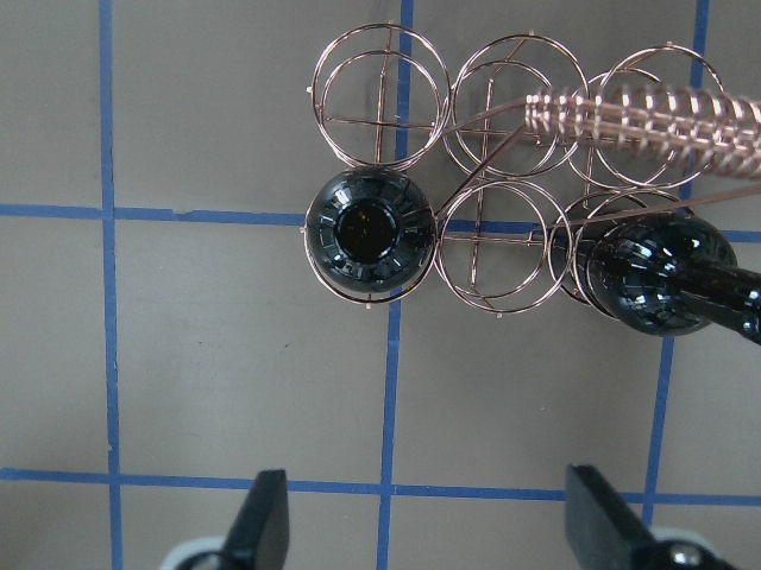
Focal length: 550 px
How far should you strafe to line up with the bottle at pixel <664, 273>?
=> right 0.134 meters
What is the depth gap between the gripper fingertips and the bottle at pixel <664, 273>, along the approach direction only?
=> 0.131 meters
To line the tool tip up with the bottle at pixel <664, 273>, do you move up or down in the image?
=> up
